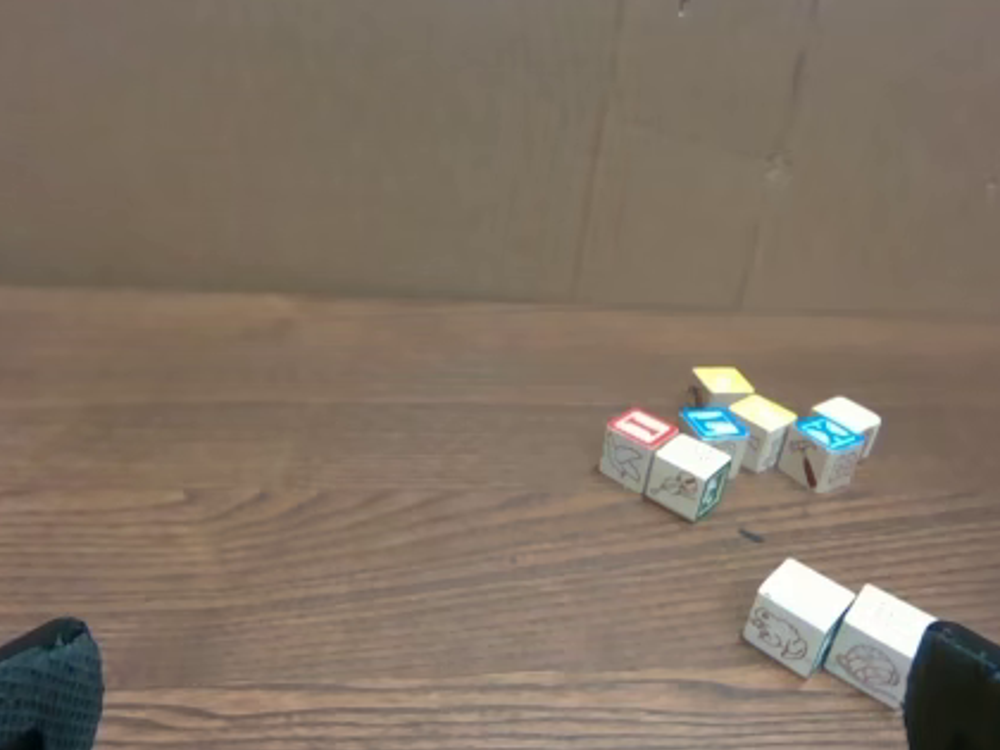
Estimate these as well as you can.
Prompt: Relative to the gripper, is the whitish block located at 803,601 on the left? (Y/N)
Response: N

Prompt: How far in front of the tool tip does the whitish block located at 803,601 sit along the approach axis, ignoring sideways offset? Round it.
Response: around 17 cm

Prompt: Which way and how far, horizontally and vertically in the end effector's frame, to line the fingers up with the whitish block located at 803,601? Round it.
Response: right: 13 cm, then down: 14 cm

